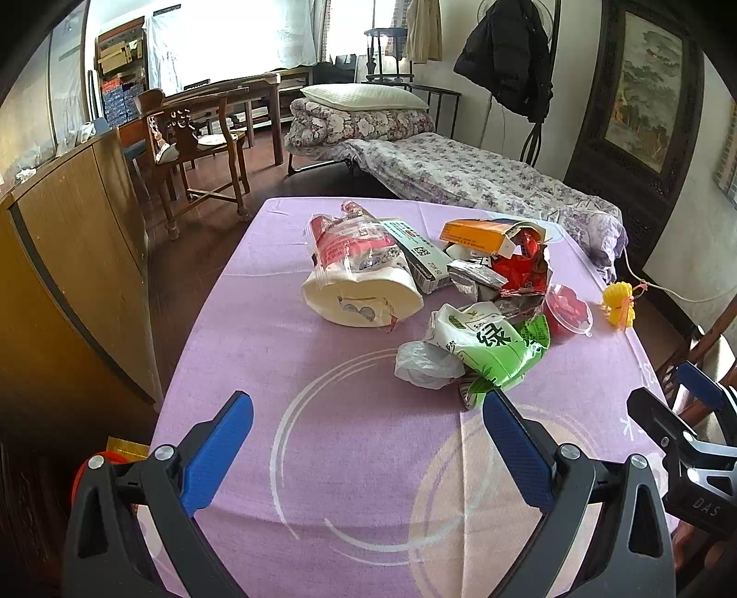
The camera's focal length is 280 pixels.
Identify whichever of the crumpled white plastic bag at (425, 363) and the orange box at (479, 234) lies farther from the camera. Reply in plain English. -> Of the crumpled white plastic bag at (425, 363) and the orange box at (479, 234), the one with the larger depth is the orange box.
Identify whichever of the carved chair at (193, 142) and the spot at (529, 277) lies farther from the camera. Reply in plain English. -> Of the carved chair at (193, 142) and the spot at (529, 277), the one with the larger depth is the carved chair at (193, 142).
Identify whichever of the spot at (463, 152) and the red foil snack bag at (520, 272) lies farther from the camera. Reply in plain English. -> Of the spot at (463, 152) and the red foil snack bag at (520, 272), the one with the larger depth is the spot at (463, 152).
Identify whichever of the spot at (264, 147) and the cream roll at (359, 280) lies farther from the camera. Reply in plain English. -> Of the spot at (264, 147) and the cream roll at (359, 280), the one with the larger depth is the spot at (264, 147).
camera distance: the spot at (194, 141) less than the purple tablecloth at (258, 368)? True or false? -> false
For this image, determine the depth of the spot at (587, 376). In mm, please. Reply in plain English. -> The range from the camera to the spot at (587, 376) is 198 mm.
